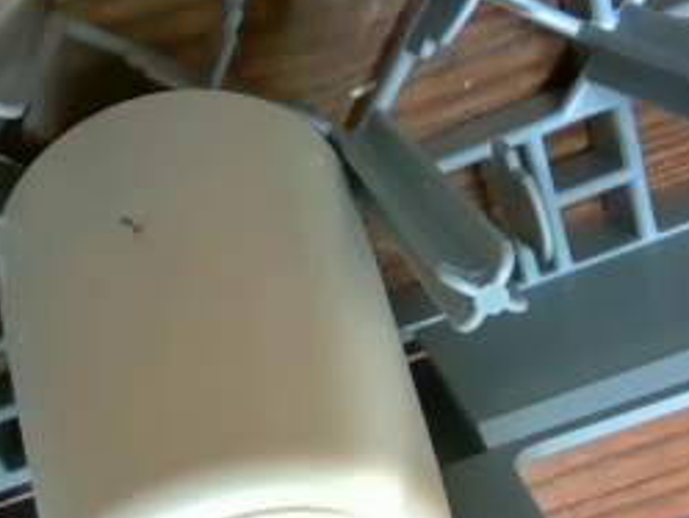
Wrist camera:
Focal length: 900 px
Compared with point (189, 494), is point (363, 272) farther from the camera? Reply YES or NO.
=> YES
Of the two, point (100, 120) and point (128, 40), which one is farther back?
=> point (128, 40)
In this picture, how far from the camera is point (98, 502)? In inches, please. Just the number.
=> 4.6
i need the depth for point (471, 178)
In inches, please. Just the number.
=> 8.4
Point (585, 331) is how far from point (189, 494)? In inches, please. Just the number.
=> 4.3
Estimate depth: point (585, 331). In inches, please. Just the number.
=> 7.8
